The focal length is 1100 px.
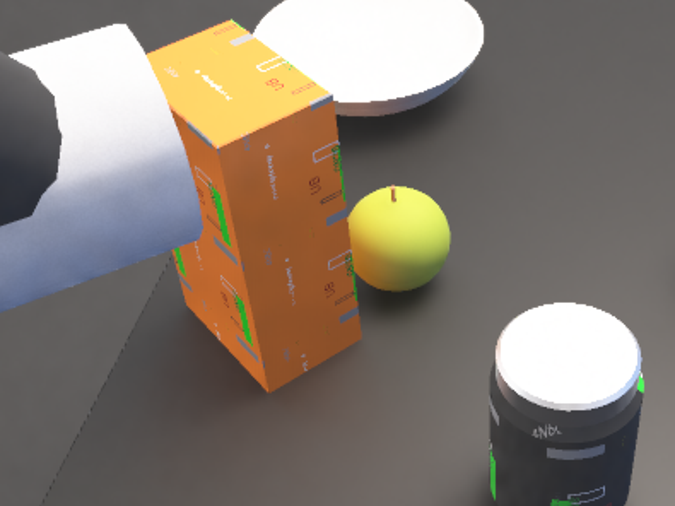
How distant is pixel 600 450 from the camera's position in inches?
18.09

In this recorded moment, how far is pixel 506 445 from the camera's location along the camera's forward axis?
47.9 cm

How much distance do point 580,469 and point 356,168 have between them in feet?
1.049

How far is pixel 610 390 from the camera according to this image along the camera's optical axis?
0.447 metres

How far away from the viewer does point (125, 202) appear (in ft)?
1.050

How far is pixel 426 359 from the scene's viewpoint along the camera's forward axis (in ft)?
1.969

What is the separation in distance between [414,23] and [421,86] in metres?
0.070

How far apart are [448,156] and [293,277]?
0.217m

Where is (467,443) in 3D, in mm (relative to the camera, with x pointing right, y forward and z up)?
(66, 555, -97)

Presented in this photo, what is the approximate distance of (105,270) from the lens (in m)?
0.343

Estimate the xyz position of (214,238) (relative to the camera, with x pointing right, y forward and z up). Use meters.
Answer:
(-0.060, 0.546, 0.007)

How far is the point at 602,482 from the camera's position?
1.564ft

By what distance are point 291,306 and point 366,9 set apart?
35.4cm

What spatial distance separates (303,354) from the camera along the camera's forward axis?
1.944 feet

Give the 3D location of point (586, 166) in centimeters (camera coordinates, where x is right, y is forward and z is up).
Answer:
(16.4, 71.2, 5.7)

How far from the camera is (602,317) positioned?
47.8 cm
